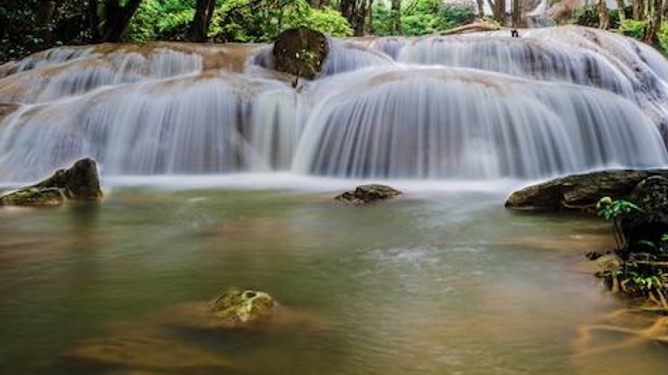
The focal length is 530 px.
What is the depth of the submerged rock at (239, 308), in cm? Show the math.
Edge pixels: (210, 306), (275, 306)
Real span ≈ 32.1 cm
Apparent span = 275 − 210 = 65 px
Distance = focal length × real span ÷ apparent span = 530 × 32.1 ÷ 65 = 261.7 cm
